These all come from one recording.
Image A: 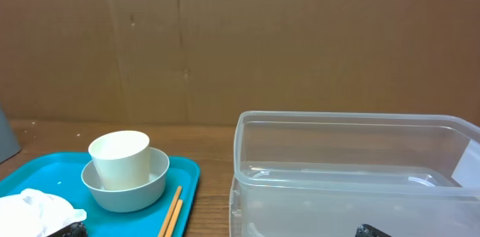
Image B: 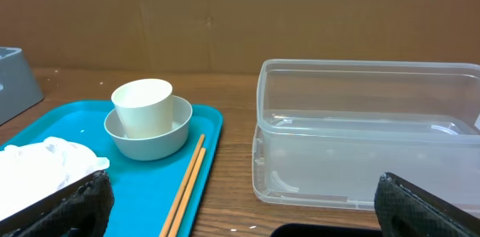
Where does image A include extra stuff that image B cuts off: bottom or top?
top

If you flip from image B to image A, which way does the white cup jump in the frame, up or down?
down

